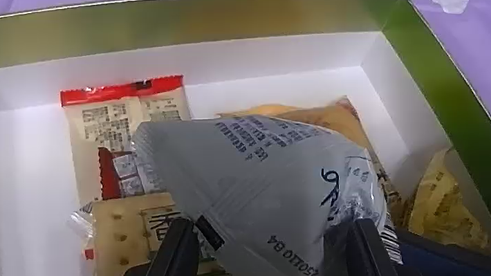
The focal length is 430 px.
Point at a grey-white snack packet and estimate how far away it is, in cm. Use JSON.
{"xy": [266, 188], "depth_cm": 10.6}
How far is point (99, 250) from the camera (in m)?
0.139
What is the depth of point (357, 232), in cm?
10.3
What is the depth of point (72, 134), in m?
0.208
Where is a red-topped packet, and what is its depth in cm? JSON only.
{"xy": [105, 116], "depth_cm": 21.1}
